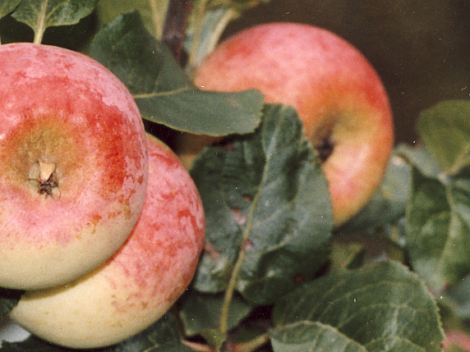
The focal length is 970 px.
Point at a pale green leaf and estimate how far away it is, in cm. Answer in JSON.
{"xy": [169, 83], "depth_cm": 32.5}
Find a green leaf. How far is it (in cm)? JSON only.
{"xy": [264, 210], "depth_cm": 35.1}
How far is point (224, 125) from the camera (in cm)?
31.9
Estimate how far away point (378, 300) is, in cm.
33.2
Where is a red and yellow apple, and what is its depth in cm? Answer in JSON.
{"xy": [25, 164], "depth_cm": 27.3}
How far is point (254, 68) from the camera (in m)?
0.377
